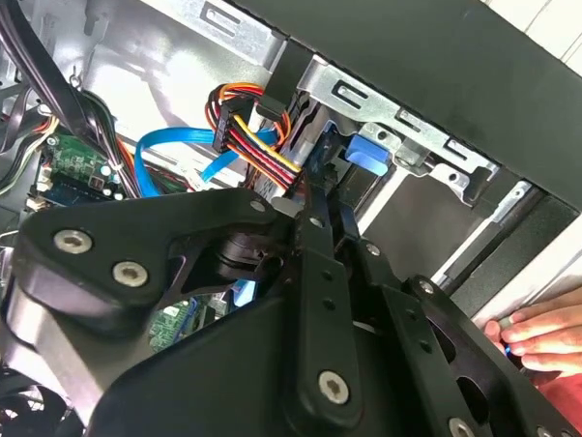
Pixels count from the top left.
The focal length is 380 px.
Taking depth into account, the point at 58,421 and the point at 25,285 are 13.9 inches apart.
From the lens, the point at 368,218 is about 6.7 inches away.
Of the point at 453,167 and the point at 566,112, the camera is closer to the point at 566,112.
